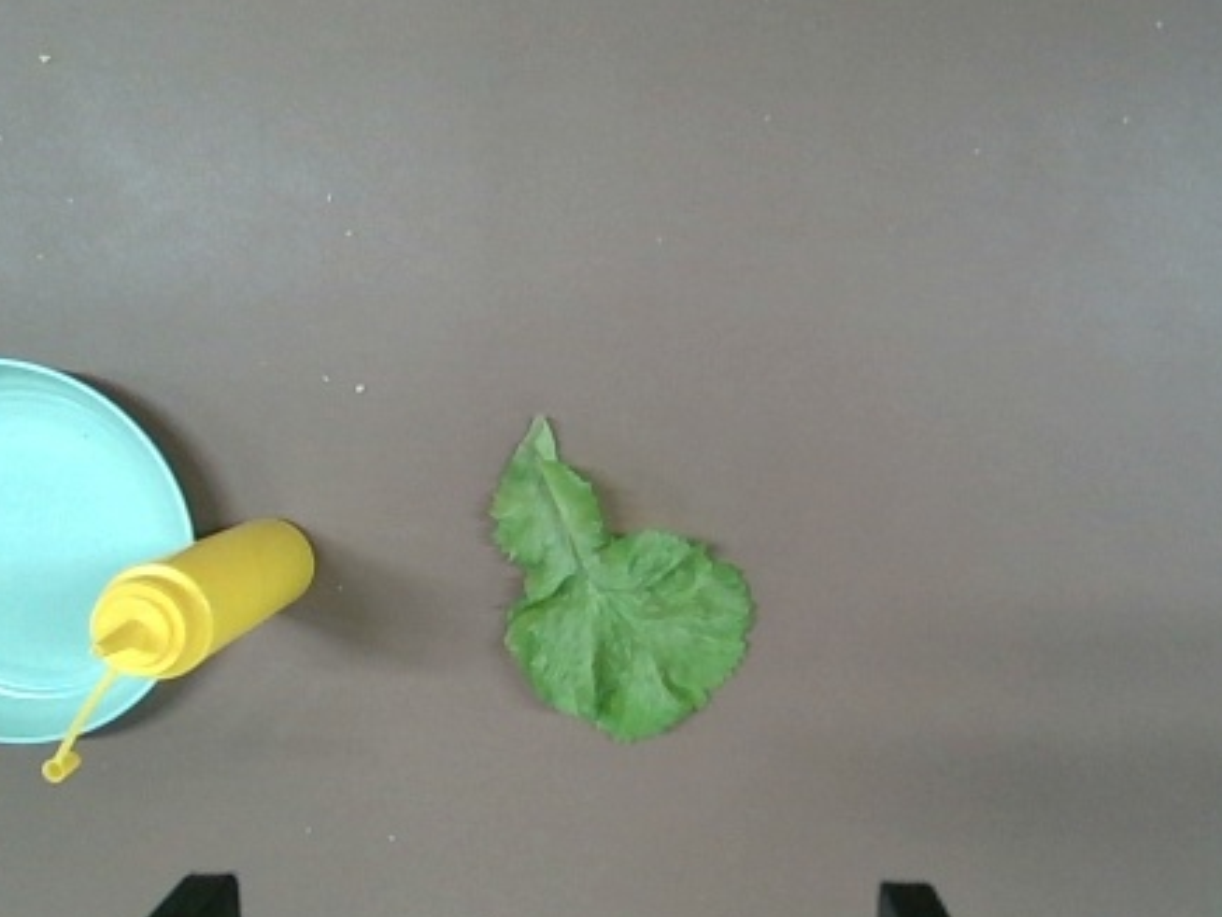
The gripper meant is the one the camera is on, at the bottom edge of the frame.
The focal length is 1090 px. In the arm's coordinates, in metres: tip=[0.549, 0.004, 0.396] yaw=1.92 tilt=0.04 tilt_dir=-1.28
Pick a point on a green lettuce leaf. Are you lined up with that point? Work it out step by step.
Green lettuce leaf: pixel (629, 626)
Where the gripper would land: (643, 543)
Error right in the picture ≈ -0.008 m
Error up in the picture ≈ -0.043 m
Picture right, in the arm's axes = (cos(yaw), sin(yaw)) = (cos(1.92), sin(1.92)) = (-0.342, 0.940)
Picture up, in the arm's axes = (-sin(yaw), cos(yaw)) = (-0.940, -0.342)
Move = error right × picture right + error up × picture up = -0.008 × (-0.342, 0.940) + (-0.043) × (-0.940, -0.342) = (0.043, 0.007) m
Target = tip + move = (0.549, 0.004) + (0.043, 0.007) = (0.592, 0.011) m
Distance to move = √(0.043² + 0.007²) = 0.044 m
Lined up (within 0.02 m)? 0.044 ≥ 0.02, so no
